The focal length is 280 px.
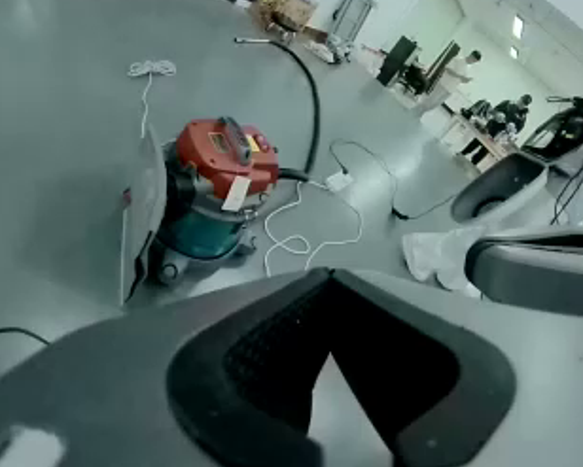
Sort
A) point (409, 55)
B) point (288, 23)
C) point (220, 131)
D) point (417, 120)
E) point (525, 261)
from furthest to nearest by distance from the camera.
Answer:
point (409, 55), point (417, 120), point (288, 23), point (220, 131), point (525, 261)

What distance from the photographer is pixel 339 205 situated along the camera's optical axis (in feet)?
4.92

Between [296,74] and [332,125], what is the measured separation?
66.7cm

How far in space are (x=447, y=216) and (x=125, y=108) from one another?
229.5 centimetres

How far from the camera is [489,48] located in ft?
18.30

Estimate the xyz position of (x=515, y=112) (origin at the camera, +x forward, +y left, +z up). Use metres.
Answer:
(3.453, -3.597, 1.696)

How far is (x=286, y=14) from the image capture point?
2.48 metres

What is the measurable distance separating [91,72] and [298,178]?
1061 mm

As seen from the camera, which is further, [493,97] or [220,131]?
[493,97]

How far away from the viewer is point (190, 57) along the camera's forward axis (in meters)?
1.49

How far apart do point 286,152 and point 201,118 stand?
1.585ft

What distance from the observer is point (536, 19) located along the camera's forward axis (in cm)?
281.7

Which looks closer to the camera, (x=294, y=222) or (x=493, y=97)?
(x=294, y=222)

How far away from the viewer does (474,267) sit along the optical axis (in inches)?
4.84

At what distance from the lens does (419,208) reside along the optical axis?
196.7 cm

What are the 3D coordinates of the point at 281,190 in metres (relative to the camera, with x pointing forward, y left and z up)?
(1.328, 0.050, 0.198)

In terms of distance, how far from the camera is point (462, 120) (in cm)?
331.5

